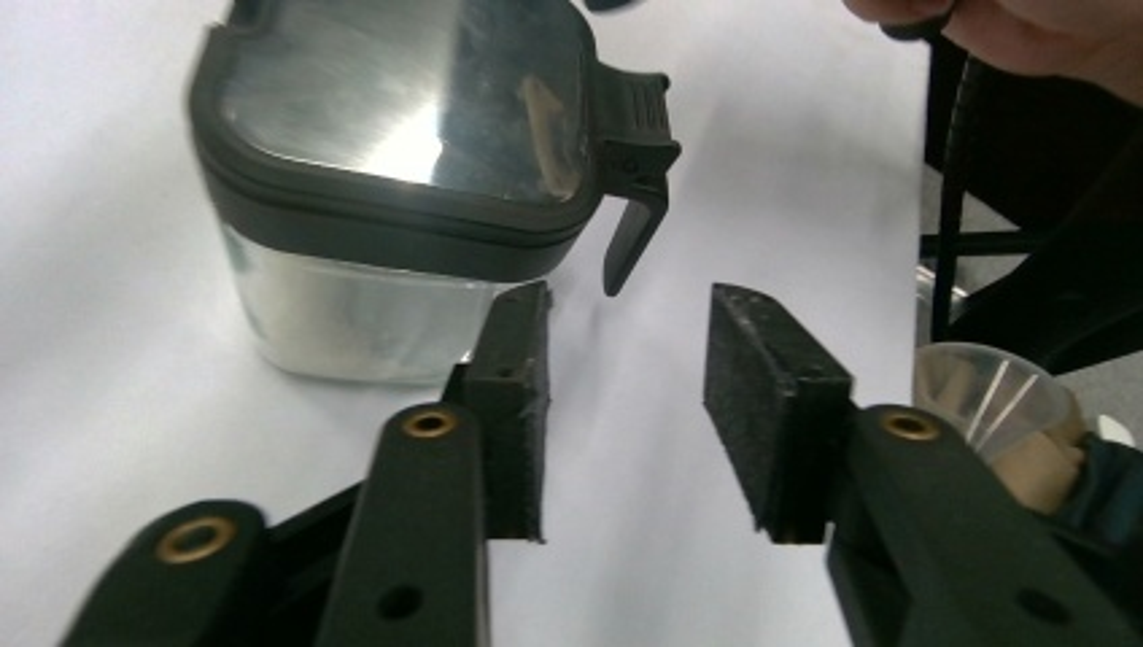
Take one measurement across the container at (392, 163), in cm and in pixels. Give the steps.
Physical size ≈ 10.1 cm
Opposite edges: (208, 192), (667, 192)
Apparent size = 667 − 208 = 459 px
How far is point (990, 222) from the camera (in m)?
1.232
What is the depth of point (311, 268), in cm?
12.0
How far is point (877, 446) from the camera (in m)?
0.068
